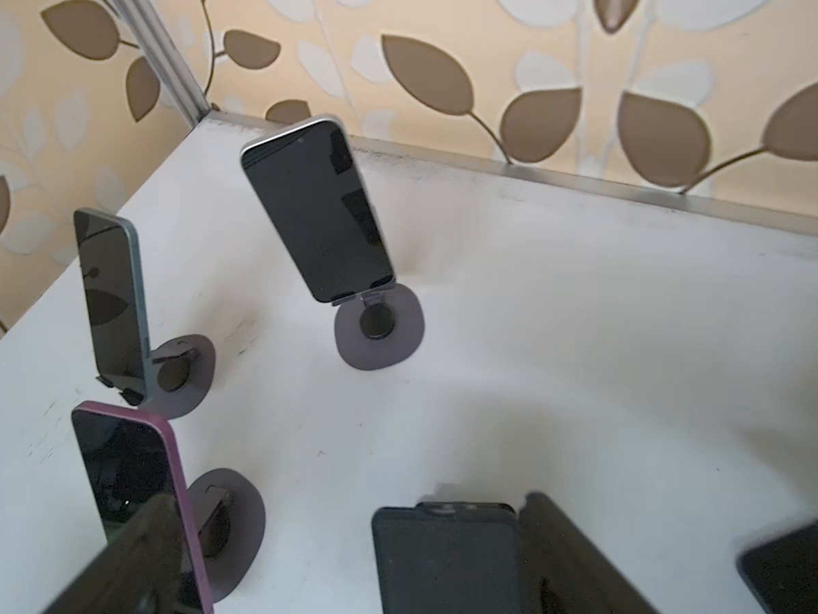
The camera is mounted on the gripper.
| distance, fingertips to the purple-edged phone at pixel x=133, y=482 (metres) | 0.23 |
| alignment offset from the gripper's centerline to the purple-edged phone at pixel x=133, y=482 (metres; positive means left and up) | [0.12, -0.14] |
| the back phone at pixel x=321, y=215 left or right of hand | left |
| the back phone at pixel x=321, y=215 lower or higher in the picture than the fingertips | higher |
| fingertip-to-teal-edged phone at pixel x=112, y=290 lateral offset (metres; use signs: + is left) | 0.18 |
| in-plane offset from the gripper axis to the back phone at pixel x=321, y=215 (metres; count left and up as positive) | [0.02, -0.04] |
